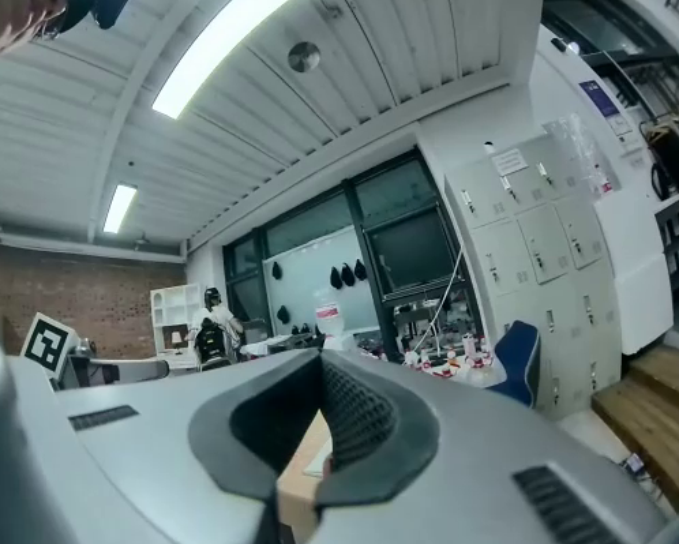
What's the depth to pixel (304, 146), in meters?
Approx. 2.109 m
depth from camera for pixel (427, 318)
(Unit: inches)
Approx. 84.7 in
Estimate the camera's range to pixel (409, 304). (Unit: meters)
Approx. 2.224 m
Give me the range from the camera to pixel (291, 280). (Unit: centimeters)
Approx. 293.6 cm
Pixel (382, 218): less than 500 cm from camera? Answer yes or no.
Yes
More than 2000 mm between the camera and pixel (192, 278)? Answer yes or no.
Yes
